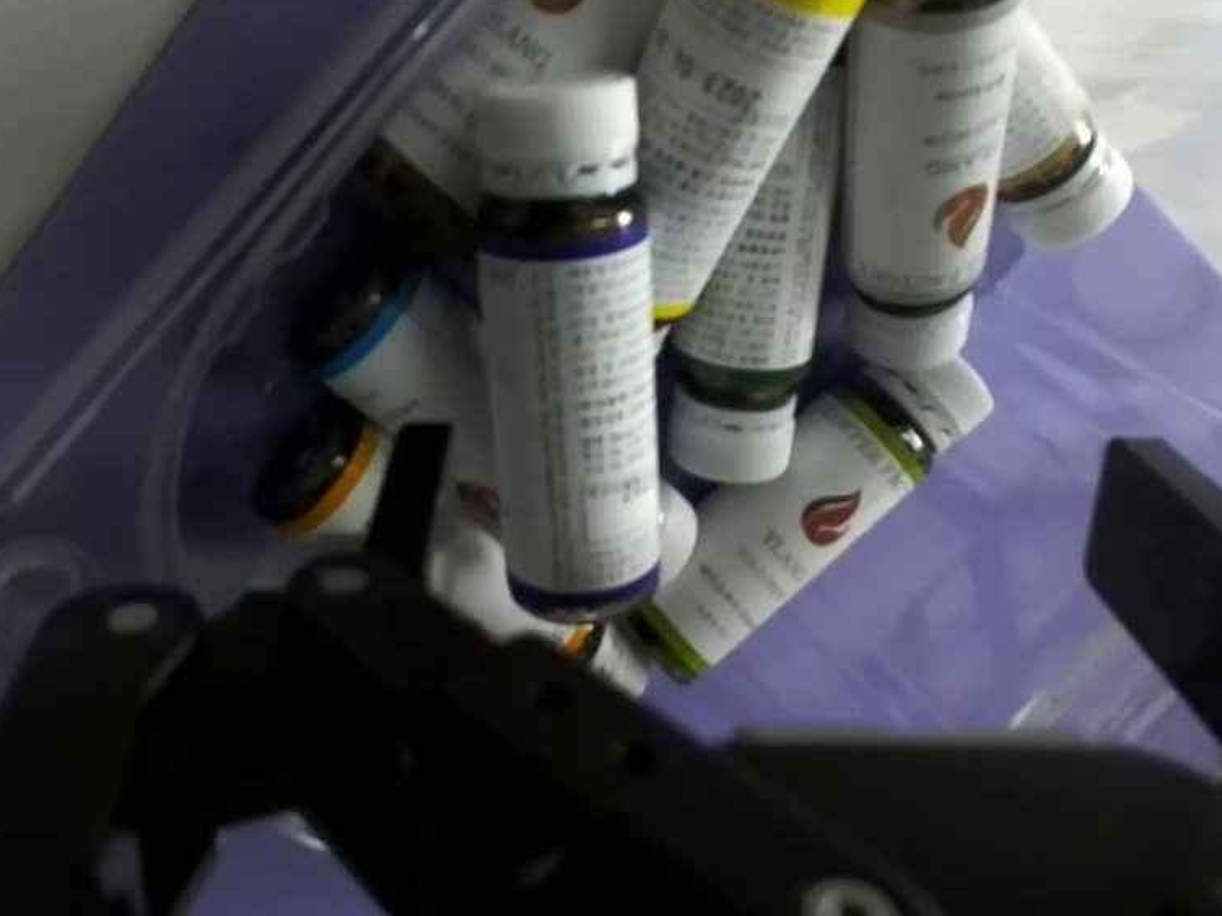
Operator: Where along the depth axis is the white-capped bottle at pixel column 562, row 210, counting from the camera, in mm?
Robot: 151 mm
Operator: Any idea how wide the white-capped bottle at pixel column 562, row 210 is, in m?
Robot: 0.022 m
